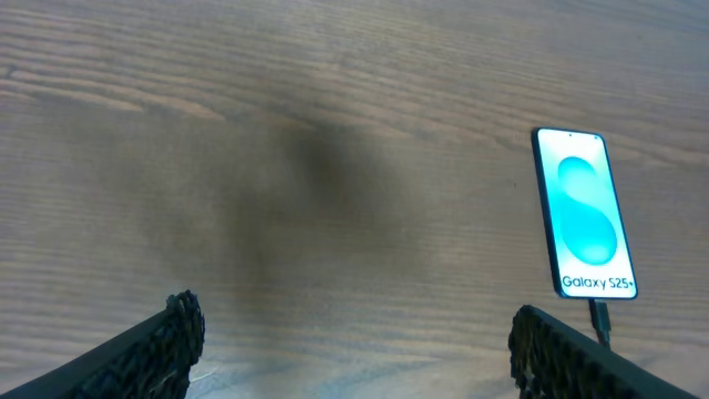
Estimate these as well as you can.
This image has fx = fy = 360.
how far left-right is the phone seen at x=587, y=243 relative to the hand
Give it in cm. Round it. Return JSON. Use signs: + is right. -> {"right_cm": 20}
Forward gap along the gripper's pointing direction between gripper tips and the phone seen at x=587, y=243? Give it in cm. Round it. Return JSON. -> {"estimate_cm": 19}
